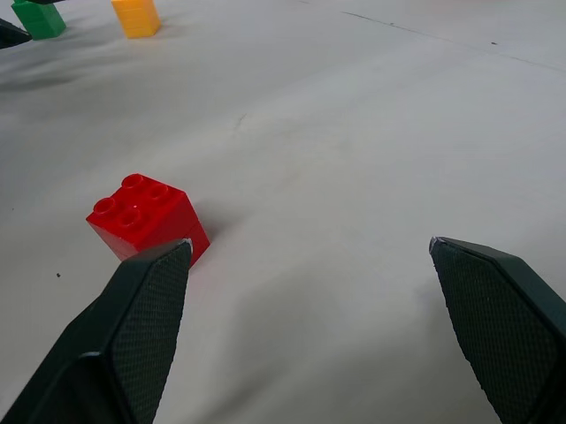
(1) Need the farther of the green cube seen at (38, 17) and the surface at (295, 350) from the camera.
Solution: The green cube seen at (38, 17)
(2) Taking the surface at (334, 341) as the reference, how far behind it is the surface at (270, 290) in depth? (in inches)
Solution: Approx. 0.8 inches
(3) The surface at (179, 299) closer than 8 inches to the lens?
Solution: Yep
(4) Now find how far the surface at (539, 309) is from the green cube seen at (38, 17). (in inches)
Solution: Approx. 20.3 inches
(5) Checking: how far is the surface at (539, 309) from my camera right now? (in inches)
Solution: Approx. 2.4 inches
